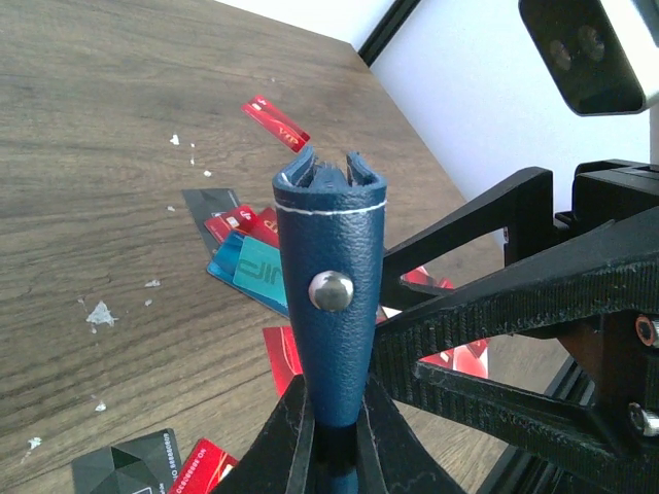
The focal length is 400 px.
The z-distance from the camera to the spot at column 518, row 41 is 26.5 inches.
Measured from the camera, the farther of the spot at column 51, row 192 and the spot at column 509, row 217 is the spot at column 51, row 192.
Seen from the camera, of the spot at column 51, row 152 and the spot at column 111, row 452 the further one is the spot at column 51, row 152.
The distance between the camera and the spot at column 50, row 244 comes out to 10.5 inches.
